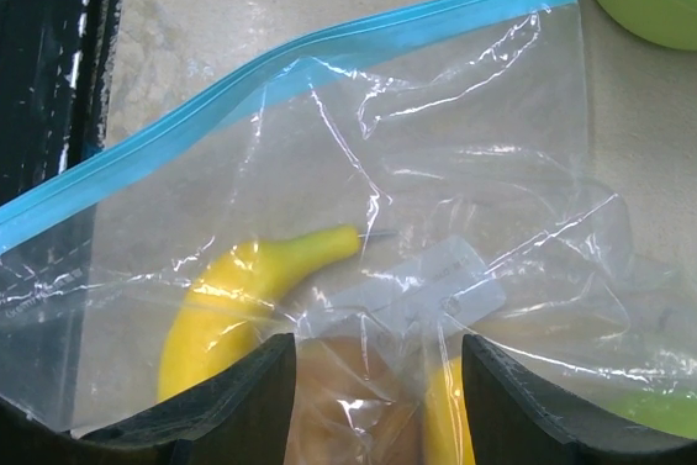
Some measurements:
Would a gripper entering from the left border of the photo reach the yellow banana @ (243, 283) sooner than one entering from the right border? yes
To nudge the yellow banana with the gripper, which way should the gripper head, left or right, from the camera's view? left
